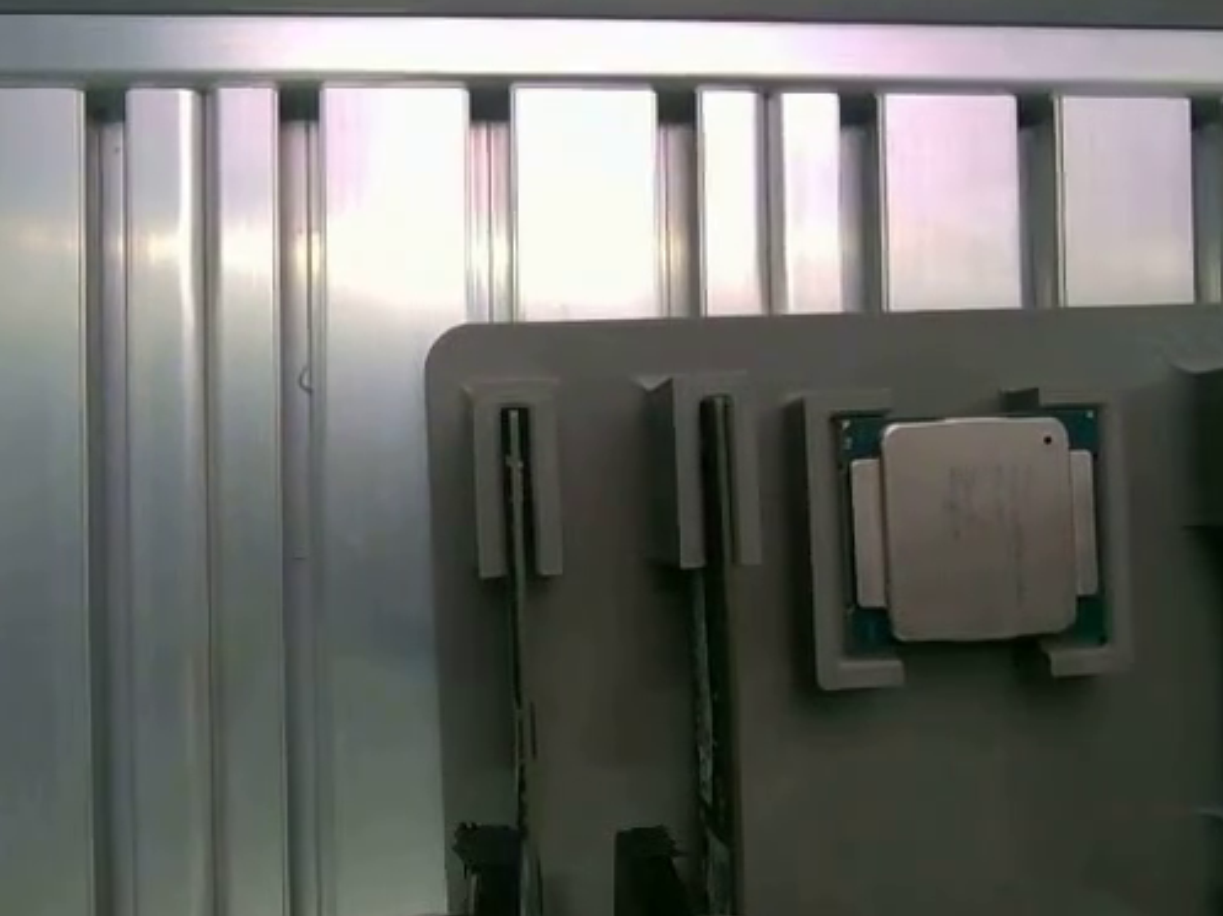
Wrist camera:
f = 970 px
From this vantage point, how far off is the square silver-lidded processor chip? The camera sees the square silver-lidded processor chip at a depth of 18.6cm.
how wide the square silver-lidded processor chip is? The square silver-lidded processor chip has a width of 3.7cm.
